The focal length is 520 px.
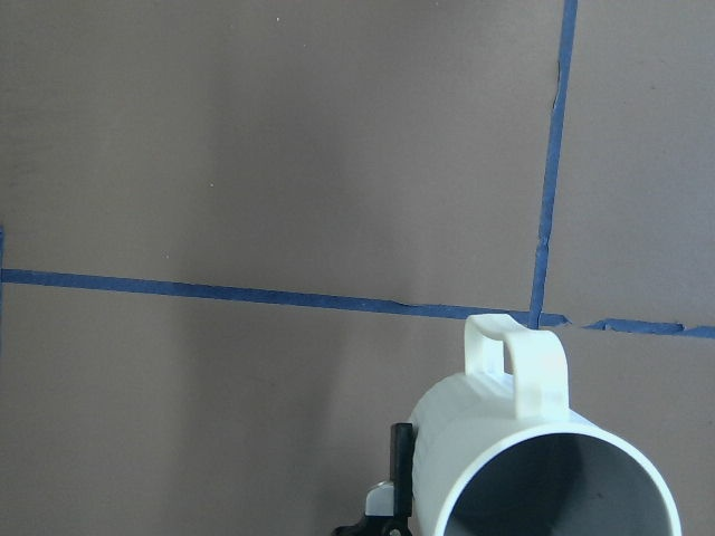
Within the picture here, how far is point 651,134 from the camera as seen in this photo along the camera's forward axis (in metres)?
0.402

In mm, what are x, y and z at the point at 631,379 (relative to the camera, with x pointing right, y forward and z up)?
(221, 419, -87)

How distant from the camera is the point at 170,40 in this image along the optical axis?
1.204 feet

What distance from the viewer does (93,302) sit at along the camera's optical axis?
38.0cm

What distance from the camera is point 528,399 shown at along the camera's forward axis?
17.8 cm

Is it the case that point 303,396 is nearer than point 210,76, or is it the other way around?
point 210,76

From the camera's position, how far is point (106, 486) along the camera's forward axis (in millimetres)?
394

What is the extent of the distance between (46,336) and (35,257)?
0.192 ft

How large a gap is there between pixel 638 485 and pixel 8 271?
0.407m

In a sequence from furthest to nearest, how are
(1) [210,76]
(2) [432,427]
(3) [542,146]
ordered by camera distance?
1. (3) [542,146]
2. (1) [210,76]
3. (2) [432,427]

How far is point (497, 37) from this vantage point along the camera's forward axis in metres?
0.385

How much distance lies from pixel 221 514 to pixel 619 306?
0.352m

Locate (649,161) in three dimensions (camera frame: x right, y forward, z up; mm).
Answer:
(227, 404, 85)

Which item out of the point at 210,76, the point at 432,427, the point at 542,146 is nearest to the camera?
the point at 432,427

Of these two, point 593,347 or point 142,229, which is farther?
point 593,347

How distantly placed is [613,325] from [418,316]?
15.8 centimetres

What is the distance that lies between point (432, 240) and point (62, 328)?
0.282m

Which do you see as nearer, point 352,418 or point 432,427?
point 432,427

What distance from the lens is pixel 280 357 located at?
0.395 meters

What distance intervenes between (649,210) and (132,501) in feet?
1.508

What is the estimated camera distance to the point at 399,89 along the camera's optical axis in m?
0.383

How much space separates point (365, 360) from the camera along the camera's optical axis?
400 mm

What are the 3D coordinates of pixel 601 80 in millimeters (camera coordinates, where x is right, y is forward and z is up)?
(185, 394, 145)
